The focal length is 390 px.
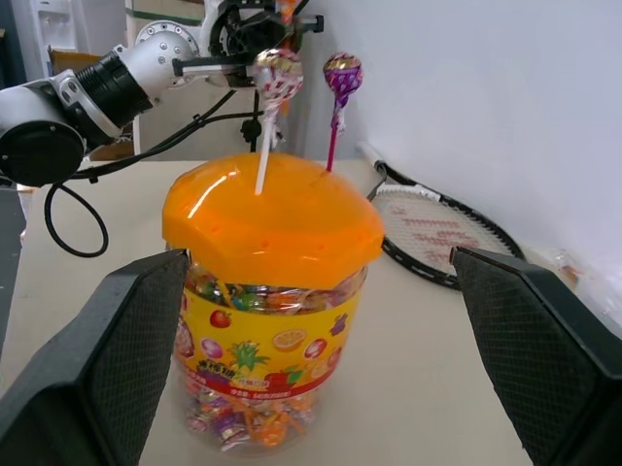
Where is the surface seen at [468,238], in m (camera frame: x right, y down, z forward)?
(0.307, 0.015, 0.705)

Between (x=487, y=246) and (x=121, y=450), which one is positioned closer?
(x=121, y=450)

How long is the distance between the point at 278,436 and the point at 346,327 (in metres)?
0.119

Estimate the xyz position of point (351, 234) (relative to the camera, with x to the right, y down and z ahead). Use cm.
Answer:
(3.0, 0.3, 23.8)

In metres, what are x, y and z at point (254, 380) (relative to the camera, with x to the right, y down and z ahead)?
(-0.034, 0.104, 0.264)

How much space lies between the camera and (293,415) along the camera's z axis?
30.3cm

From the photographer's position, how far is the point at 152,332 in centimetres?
7.7

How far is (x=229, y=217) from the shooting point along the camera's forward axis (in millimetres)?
223

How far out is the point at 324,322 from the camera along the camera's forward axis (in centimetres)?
25.1

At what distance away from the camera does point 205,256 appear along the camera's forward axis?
0.729ft

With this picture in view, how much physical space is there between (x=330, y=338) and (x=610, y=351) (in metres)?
0.218

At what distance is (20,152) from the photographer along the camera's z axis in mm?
300

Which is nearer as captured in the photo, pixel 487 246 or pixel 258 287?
pixel 258 287

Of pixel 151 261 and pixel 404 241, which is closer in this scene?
pixel 151 261

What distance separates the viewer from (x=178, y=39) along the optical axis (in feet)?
1.136

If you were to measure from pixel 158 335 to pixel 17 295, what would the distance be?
0.435m

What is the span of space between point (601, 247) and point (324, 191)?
619mm

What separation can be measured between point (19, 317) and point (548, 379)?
18.33 inches

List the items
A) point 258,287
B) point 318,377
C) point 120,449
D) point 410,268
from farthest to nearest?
point 410,268 > point 318,377 > point 258,287 > point 120,449

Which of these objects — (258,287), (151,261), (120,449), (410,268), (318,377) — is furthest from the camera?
(410,268)

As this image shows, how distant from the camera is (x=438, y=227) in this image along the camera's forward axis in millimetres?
726

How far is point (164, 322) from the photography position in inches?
3.35
